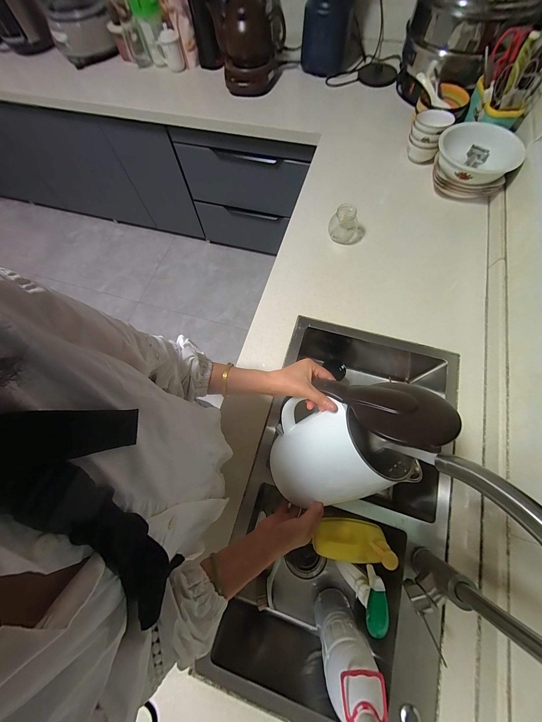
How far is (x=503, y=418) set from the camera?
1.722 feet

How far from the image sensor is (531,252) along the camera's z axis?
1.883 ft

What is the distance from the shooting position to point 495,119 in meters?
0.734

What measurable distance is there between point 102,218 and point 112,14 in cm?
102.6

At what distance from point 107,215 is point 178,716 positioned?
2295 mm

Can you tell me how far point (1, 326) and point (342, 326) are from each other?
24.32 inches

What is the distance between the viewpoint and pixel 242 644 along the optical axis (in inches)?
22.32

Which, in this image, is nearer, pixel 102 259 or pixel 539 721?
pixel 539 721

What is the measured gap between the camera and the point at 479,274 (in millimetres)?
688

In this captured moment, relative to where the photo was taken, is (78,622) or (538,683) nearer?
(78,622)

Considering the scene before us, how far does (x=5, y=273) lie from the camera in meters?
0.172

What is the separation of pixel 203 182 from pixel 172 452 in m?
1.492

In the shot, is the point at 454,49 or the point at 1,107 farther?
the point at 1,107

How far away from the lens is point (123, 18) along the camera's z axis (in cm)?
101.2

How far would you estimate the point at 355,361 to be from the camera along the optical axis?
79.9 centimetres

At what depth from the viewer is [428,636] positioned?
438 mm

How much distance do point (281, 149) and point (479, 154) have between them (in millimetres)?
692

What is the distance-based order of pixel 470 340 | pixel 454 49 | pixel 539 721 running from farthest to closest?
1. pixel 454 49
2. pixel 470 340
3. pixel 539 721

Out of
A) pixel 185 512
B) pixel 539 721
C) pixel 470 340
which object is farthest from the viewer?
pixel 470 340

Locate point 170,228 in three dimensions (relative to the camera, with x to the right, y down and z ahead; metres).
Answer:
(-0.688, -0.906, 1.694)

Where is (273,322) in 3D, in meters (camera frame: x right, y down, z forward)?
(0.006, -0.104, 0.663)

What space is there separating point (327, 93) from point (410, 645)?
1.749 m

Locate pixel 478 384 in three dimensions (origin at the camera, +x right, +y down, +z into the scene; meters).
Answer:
(0.495, 0.057, 0.592)
